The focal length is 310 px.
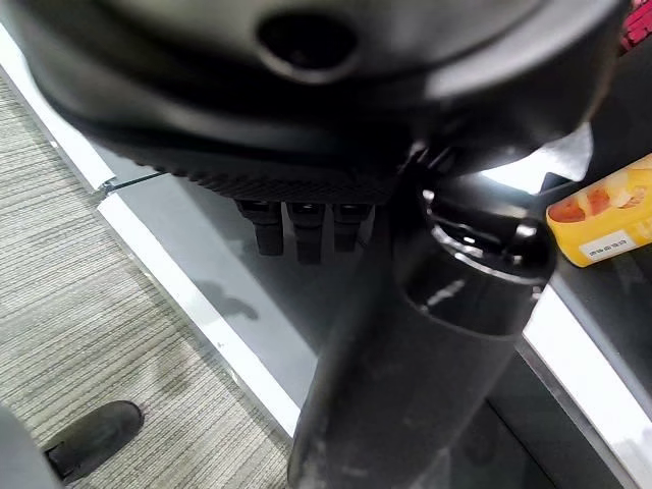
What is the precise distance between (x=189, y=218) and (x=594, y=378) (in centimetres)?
51.1

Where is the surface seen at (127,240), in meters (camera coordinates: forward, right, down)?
(0.452, -0.308, -0.023)

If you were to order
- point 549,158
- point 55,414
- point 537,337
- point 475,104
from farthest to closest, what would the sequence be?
point 55,414, point 537,337, point 549,158, point 475,104

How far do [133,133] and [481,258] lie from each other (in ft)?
0.219

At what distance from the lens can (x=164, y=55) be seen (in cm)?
4.4

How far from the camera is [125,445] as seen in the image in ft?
1.538

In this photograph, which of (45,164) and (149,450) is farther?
(45,164)

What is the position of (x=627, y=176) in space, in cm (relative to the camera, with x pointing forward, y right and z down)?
(24.2, 22.5, -6.3)

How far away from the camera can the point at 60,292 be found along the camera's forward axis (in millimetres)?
496

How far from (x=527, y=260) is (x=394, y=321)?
0.029 meters

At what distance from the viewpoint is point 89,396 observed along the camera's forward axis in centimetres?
46.8

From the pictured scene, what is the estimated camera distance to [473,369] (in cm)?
6.6

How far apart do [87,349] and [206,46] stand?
60.8 centimetres

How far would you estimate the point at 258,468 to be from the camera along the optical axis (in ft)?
1.794

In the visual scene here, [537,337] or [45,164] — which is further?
[45,164]

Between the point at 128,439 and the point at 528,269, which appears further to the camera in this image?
the point at 128,439

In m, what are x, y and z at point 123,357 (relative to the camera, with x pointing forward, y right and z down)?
(0.506, -0.352, 0.164)

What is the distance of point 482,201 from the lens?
0.216ft

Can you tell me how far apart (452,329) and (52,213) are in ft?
2.298

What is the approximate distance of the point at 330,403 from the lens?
0.080m

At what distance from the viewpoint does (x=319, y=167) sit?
0.059 metres

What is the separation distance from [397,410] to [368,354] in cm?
1.5

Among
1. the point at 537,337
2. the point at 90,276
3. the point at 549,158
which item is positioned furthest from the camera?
the point at 90,276
